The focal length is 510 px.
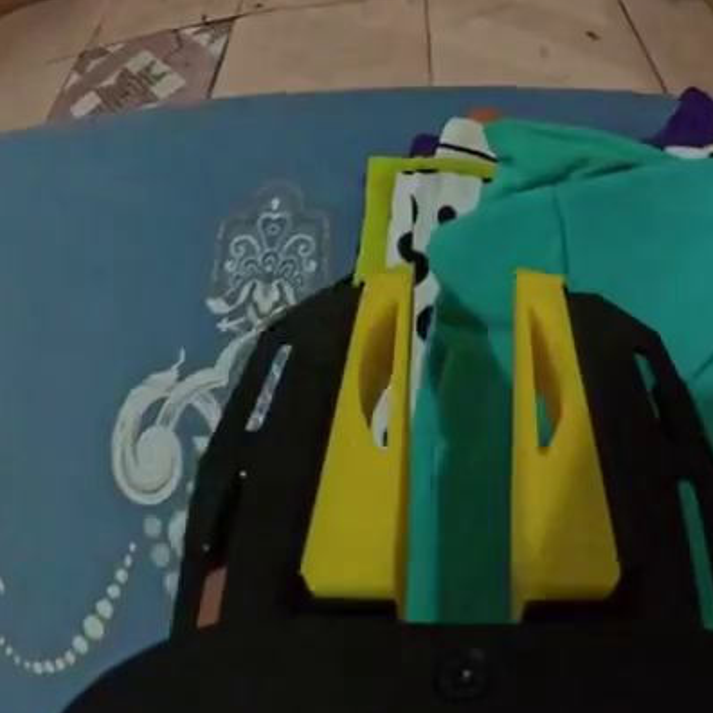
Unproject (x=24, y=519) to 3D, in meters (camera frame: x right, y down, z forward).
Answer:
(-0.262, 0.131, 0.348)

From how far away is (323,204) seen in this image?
0.390 m

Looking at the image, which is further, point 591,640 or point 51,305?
point 51,305

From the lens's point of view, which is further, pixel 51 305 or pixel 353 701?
pixel 51 305

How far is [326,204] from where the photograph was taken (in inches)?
15.34

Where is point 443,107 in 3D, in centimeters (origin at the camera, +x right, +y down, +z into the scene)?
(7.3, -22.2, 40.9)

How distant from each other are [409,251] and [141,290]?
0.821 feet

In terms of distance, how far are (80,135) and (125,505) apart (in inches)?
14.92

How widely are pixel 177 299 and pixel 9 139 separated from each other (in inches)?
14.28

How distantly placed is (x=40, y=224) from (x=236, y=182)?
213 millimetres

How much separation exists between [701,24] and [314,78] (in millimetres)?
1094

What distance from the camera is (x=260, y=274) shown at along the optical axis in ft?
1.241

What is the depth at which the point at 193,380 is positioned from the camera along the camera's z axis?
360 mm

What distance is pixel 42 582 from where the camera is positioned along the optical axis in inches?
12.99

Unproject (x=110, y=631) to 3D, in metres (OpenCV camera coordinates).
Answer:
(-0.178, 0.193, 0.313)

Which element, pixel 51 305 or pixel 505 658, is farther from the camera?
pixel 51 305

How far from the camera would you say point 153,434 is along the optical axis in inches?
13.88

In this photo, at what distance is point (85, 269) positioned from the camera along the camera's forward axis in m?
0.410

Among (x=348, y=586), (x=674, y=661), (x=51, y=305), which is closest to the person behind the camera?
(x=674, y=661)

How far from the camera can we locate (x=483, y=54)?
1036 mm

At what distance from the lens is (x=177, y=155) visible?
0.434 m

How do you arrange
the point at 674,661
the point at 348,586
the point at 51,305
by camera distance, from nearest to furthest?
1. the point at 674,661
2. the point at 348,586
3. the point at 51,305

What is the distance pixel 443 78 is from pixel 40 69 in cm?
136.5
